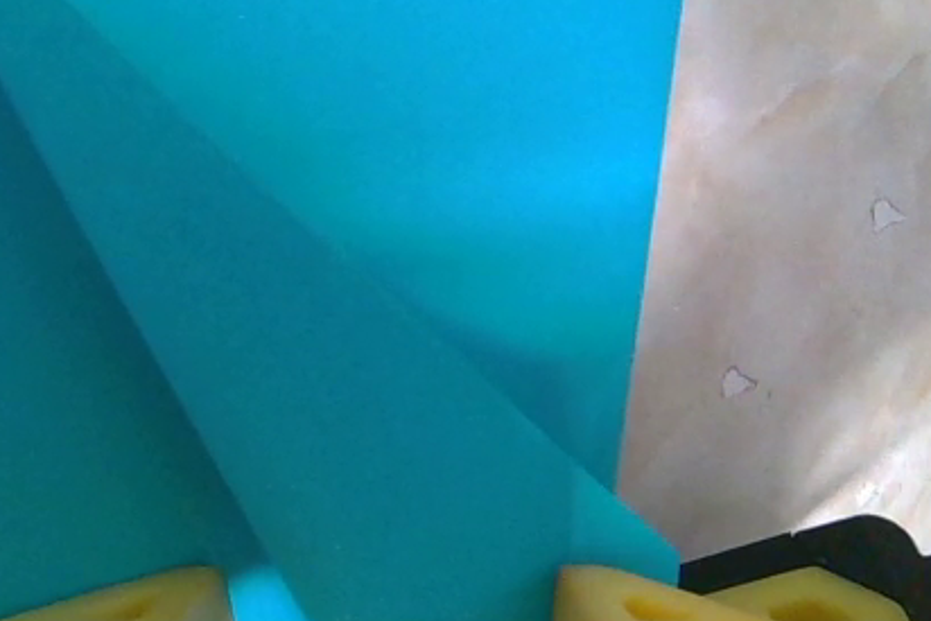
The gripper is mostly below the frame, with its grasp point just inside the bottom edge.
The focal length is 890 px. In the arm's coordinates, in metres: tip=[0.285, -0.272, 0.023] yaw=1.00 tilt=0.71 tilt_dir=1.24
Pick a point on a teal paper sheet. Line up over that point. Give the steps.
Teal paper sheet: pixel (218, 242)
Going straight down, the gripper lands at: (383, 607)
Offset right in the picture ~ -0.019 m
Offset up in the picture ~ 0.042 m
Picture right, in the arm's axes = (cos(yaw), sin(yaw)) = (cos(1.00), sin(1.00)) = (0.540, 0.841)
Picture up, in the arm's axes = (-sin(yaw), cos(yaw)) = (-0.841, 0.540)
Move = offset right * picture right + offset up * picture up = -0.019 * (0.540, 0.841) + 0.042 * (-0.841, 0.540) = (-0.046, 0.007) m
Goal = tip + move = (0.285, -0.272) + (-0.046, 0.007) = (0.239, -0.265) m
Length of the move = sqrt((-0.046)**2 + 0.007**2) = 0.047 m
Lined up before the move (within 0.02 m)? 0.047 >= 0.02, so no
